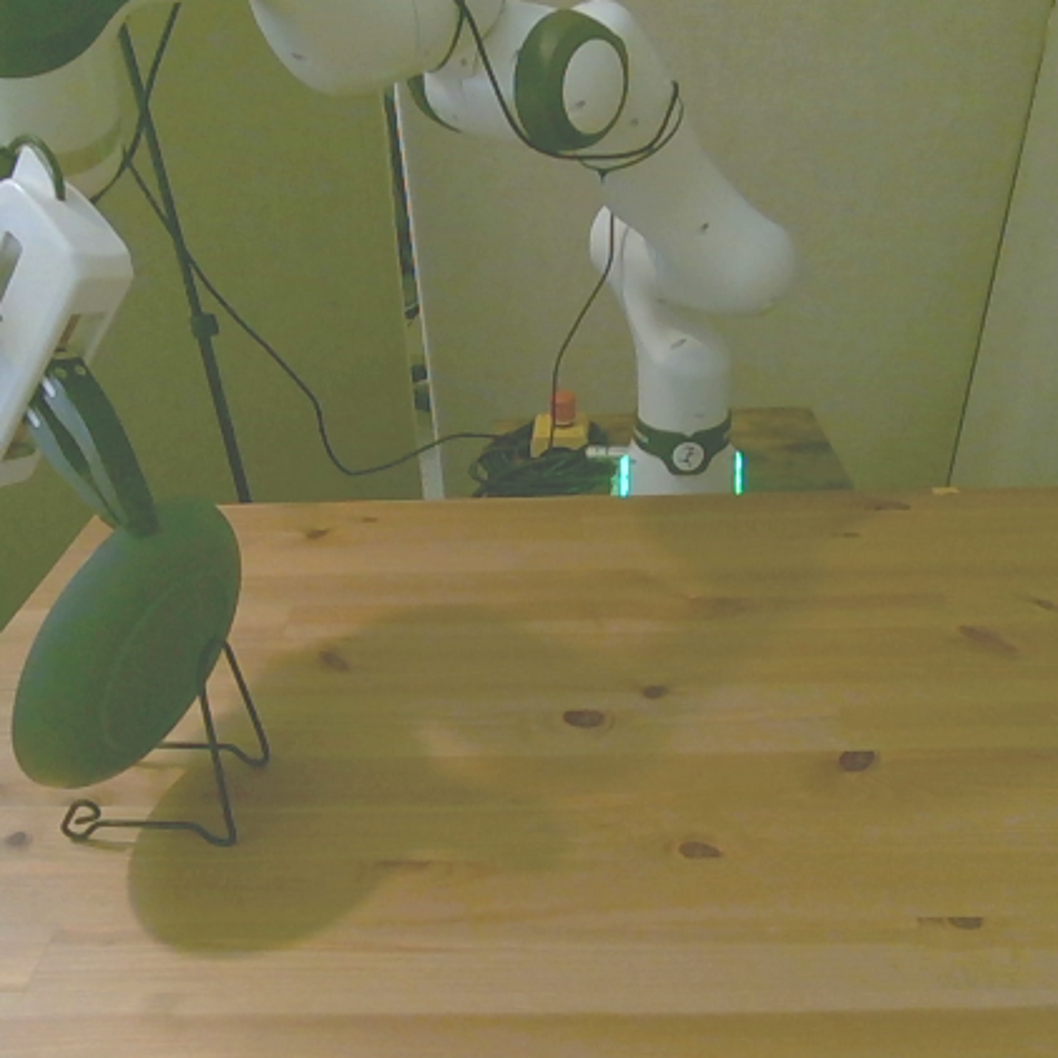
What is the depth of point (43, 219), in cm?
47.7
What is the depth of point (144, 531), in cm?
53.9
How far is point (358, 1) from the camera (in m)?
0.654
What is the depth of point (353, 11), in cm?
65.5
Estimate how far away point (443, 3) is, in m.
0.709
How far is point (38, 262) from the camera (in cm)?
48.8
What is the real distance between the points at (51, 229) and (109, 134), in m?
0.160
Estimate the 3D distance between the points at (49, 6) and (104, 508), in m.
0.255
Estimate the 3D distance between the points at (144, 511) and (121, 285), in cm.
11.9
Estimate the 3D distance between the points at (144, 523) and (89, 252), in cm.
14.1
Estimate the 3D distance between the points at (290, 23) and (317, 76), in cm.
5.5
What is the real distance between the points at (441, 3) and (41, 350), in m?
0.402
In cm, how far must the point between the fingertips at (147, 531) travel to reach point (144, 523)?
0.9
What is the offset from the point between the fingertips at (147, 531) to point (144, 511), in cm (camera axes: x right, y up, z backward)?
0.1, 1.1, 0.6
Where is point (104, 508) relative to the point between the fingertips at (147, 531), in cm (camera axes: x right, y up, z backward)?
-2.1, 1.2, 0.5
